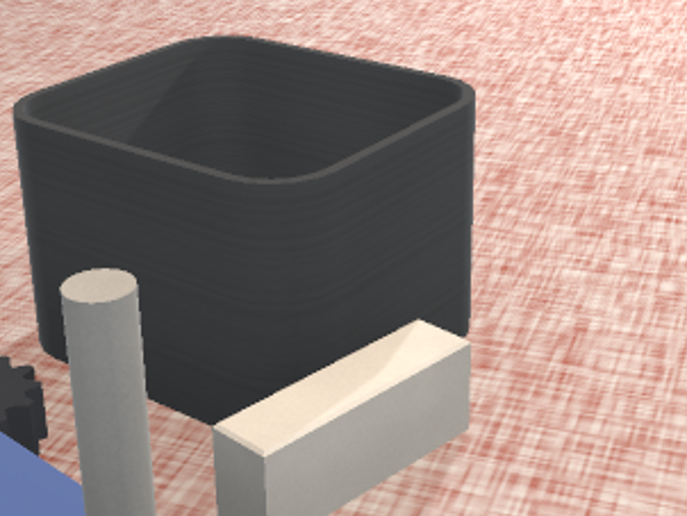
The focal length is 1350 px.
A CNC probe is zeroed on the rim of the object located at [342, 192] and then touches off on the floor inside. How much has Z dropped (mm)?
58 millimetres

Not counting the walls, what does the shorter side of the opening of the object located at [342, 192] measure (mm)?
75 millimetres

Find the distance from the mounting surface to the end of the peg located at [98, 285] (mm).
53 millimetres

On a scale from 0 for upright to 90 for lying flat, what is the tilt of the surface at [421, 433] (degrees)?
0 degrees

